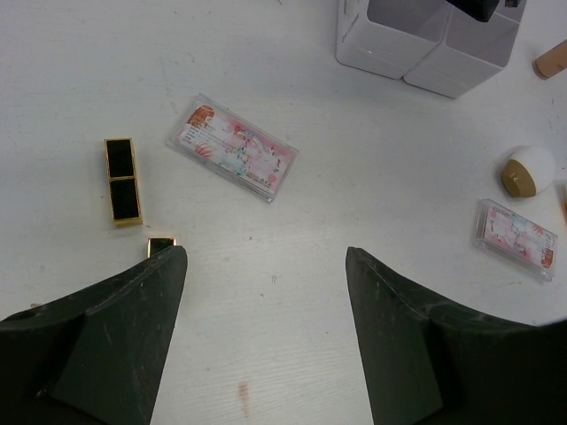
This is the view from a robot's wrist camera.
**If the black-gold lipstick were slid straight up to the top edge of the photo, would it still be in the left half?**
Yes.

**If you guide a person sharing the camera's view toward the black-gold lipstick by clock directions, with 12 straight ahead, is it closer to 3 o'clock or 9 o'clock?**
9 o'clock.

